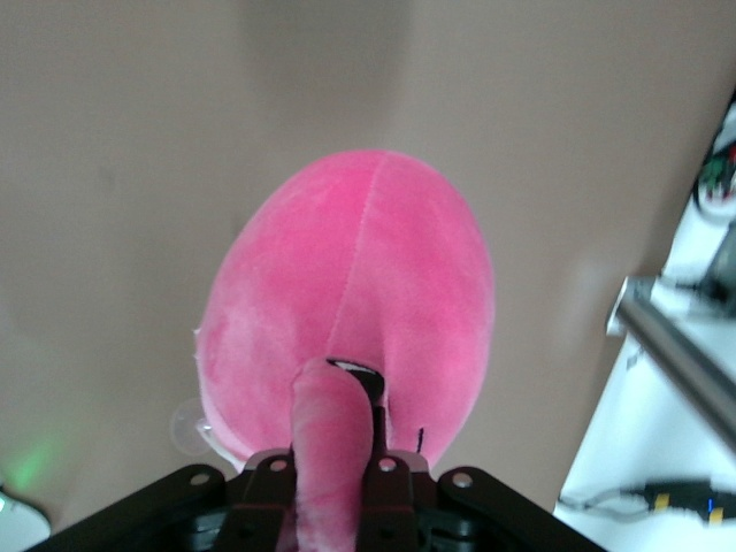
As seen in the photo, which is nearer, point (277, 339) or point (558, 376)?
point (277, 339)

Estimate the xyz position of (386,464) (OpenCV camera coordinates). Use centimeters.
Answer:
(0.4, 5.0, 12.1)

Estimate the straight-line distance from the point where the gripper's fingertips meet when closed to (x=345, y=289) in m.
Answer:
0.061

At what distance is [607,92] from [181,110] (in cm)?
45.7

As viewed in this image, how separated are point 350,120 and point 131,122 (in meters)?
0.238

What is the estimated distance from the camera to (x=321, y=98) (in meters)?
0.472

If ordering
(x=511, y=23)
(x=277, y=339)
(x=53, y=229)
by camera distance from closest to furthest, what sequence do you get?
(x=277, y=339) < (x=511, y=23) < (x=53, y=229)

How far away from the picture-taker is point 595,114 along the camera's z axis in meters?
0.481

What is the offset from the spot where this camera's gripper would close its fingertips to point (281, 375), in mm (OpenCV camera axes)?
(-24, -26, 6)

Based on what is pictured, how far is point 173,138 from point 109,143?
0.236 feet

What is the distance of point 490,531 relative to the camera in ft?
0.320

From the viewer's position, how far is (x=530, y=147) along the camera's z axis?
0.498 metres

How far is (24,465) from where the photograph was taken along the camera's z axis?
744 millimetres

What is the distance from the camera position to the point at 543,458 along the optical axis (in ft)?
2.448

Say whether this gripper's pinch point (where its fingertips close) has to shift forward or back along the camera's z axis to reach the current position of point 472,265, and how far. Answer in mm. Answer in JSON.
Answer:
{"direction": "forward", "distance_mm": 33}

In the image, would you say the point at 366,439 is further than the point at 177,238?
No

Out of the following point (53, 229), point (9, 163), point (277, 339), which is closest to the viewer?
point (277, 339)

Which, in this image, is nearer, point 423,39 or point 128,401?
point 423,39

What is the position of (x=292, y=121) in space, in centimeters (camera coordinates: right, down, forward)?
(-8.6, -17.4, 48.3)

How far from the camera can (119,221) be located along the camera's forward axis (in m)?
0.537

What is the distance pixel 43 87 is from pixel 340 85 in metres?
0.314

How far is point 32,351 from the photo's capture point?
0.631 meters

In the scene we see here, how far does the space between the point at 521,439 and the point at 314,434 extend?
68.2cm

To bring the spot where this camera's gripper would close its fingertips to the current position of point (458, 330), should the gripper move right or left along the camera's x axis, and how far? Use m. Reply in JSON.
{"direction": "right", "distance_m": 0.046}

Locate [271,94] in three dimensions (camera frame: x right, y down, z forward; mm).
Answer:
(-106, -197, 470)

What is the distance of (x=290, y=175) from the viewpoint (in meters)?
0.511

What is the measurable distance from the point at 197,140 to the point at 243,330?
384 mm
